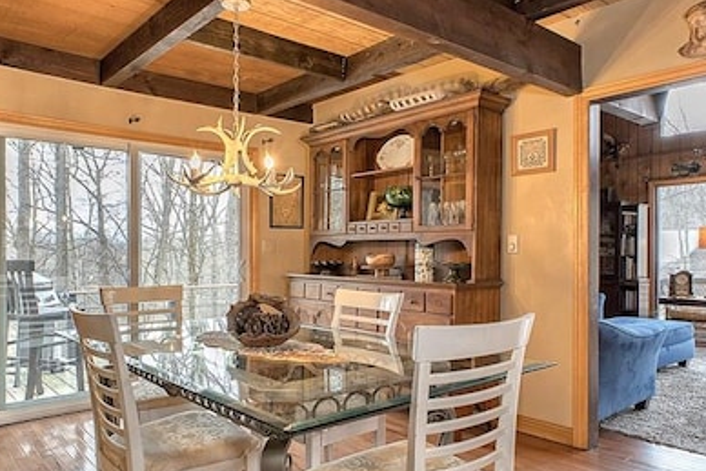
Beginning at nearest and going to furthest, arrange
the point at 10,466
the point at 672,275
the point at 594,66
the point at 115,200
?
the point at 10,466, the point at 594,66, the point at 115,200, the point at 672,275

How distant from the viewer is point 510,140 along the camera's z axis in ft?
12.9

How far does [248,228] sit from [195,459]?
3062mm

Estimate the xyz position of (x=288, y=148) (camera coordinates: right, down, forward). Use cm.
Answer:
(-60, -79, 523)

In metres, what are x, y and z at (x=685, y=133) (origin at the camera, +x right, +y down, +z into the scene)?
(4.38, -1.33, 7.80)

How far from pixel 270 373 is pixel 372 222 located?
8.38 feet

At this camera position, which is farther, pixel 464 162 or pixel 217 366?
pixel 464 162

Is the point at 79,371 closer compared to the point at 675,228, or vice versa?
the point at 79,371

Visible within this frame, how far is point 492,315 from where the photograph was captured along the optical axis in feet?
12.7

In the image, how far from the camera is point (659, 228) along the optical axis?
26.9 feet

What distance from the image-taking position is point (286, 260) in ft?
16.8

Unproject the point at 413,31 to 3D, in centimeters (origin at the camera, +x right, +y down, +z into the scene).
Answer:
(26, -89, 255)

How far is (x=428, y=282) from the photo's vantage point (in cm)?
387

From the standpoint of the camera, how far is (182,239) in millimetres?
4628

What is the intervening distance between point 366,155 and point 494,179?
4.38ft

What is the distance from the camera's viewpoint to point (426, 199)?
4197 mm

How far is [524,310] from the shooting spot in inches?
150

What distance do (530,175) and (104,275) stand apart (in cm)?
314

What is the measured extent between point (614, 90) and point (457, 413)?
2155 millimetres

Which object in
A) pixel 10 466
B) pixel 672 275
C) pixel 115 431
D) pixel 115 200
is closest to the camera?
pixel 115 431

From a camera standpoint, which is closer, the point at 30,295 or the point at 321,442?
the point at 321,442

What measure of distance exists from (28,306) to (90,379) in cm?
219

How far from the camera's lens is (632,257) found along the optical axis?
7888mm
